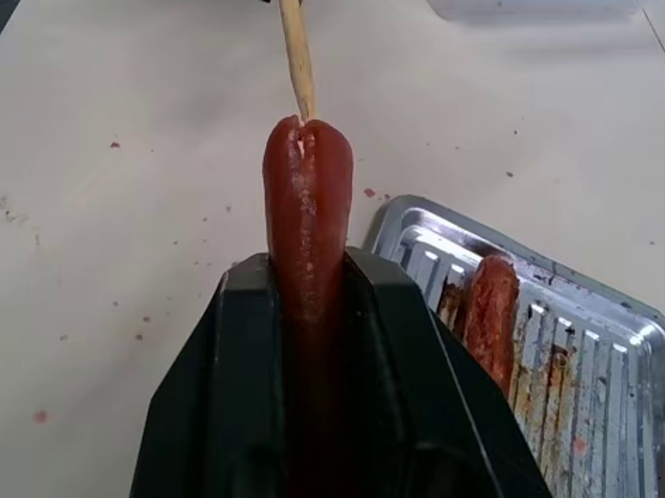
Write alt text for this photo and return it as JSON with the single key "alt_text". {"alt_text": "A dark gripper holds a reddish sausage on a wooden stick above a pale, speckled surface, with another sausage on a ridged metal tray nearby."}
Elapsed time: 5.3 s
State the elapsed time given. 5.3 seconds
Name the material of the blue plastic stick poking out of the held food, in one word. Wood
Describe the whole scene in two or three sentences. A black gripper is holding a red-brown sausage with a wooden stick at its far end. To the right, a ridged silver metal tray with brown stains holds another sausage. The pale surface beneath is scattered with small reddish and dark specks.
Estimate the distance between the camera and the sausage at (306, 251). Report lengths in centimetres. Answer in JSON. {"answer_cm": 8.6}
